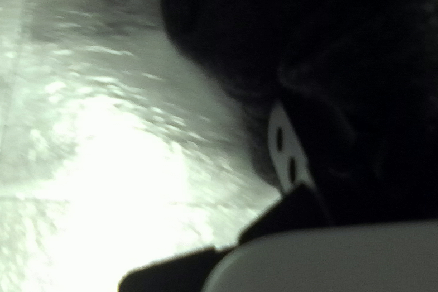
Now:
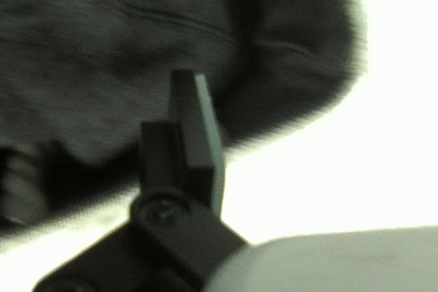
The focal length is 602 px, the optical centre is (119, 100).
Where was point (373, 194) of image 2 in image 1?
out of view
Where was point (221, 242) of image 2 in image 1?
on the gripper
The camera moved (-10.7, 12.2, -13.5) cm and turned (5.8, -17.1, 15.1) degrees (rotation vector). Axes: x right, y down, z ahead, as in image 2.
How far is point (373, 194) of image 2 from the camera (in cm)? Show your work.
Match in image 1: out of view, so can't triangulate
Depth: about 35.4 cm
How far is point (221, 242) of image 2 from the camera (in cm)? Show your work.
Match in image 1: it moves with the camera, so can't triangulate
Depth: about 9.4 cm
